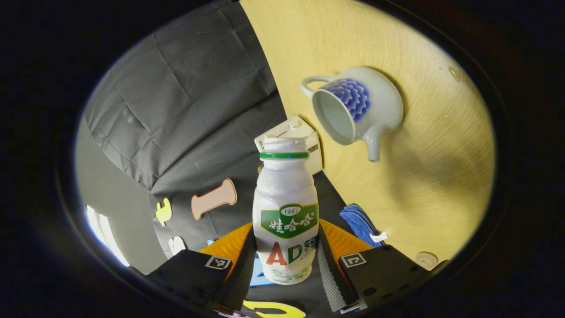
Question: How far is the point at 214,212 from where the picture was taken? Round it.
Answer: 62cm

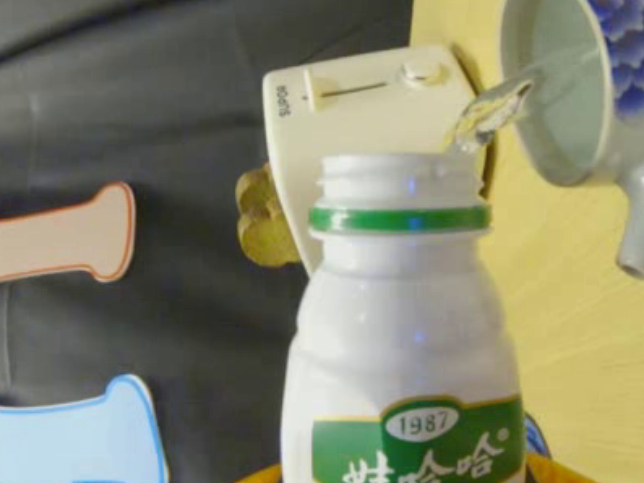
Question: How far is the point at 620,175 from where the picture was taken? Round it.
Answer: 12cm

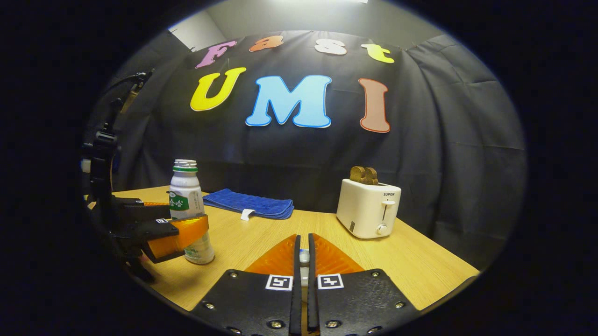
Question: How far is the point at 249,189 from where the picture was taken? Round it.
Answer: 74cm

